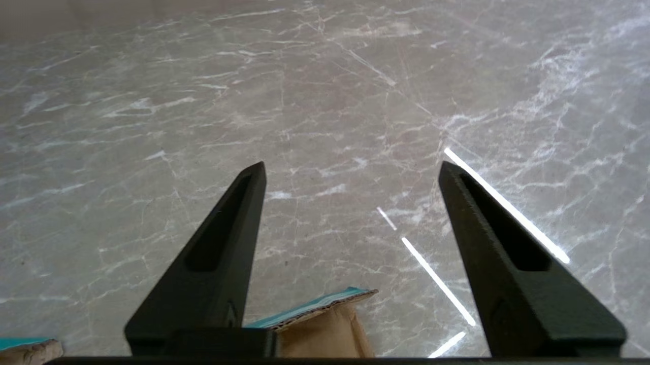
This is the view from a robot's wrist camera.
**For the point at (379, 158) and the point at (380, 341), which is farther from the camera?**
The point at (379, 158)

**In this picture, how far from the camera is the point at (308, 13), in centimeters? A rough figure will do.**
Around 38 cm

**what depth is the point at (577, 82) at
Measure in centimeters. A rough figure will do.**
Around 35 cm

